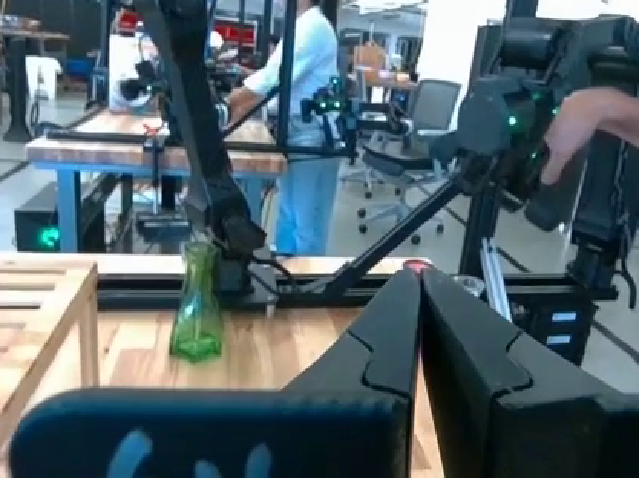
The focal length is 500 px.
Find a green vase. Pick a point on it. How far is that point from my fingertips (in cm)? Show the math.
Where the fingertips would meet: at (424, 293), depth: about 11.0 cm
Green vase: at (196, 334), depth: about 57.1 cm
Forward = object depth - fingertip depth = 57.1 - 11.0 = 46.1 cm
Right of the fingertips: about -22.0 cm
Down from the fingertips: about 12.9 cm
Straight-line distance = sqrt(forward^2 + right^2 + down^2) = sqrt(46.1^2 + (-22.0)^2 + 12.9^2) = 52.7 cm
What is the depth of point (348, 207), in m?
3.949
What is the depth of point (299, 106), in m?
2.006
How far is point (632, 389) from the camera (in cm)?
217.2
